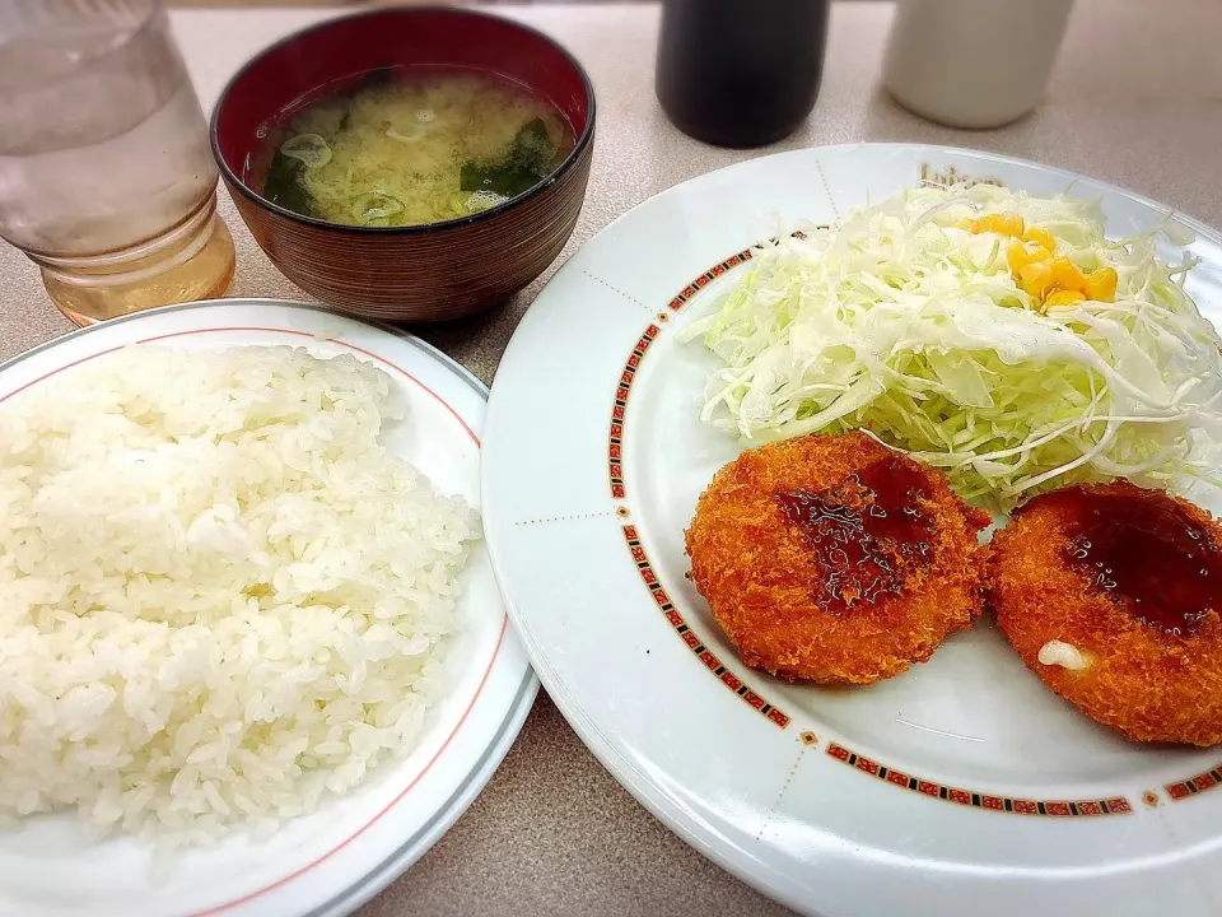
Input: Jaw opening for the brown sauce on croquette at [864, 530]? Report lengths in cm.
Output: 4.1
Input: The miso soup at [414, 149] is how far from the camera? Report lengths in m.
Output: 0.373
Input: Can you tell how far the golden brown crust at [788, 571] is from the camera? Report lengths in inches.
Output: 11.1
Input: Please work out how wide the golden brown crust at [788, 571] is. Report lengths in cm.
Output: 7.4
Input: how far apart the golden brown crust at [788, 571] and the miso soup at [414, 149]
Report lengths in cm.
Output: 19.1
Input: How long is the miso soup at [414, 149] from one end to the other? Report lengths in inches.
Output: 3.8
